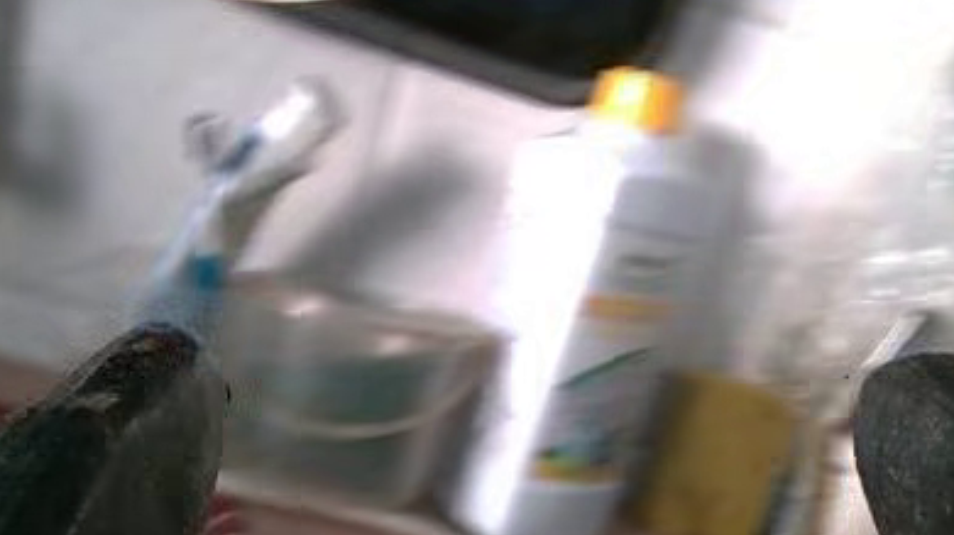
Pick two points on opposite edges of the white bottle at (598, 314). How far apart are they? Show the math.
Physical size ≈ 8.5 cm
Edge pixels: (492, 293), (667, 329)
Size in the image = √((667 − 492)² + (329 − 293)²) = 179 px
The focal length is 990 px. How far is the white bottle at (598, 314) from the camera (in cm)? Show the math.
Depth = focal length × physical size / size in the image = 990 × 8.5 / 179 = 47.0 cm
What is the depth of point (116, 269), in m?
0.482
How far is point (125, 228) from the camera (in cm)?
52.0
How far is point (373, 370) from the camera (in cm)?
43.0
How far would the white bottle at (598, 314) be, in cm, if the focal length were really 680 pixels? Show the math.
Depth = focal length × physical size / size in the image = 680 × 8.5 / 179 = 32.3 cm
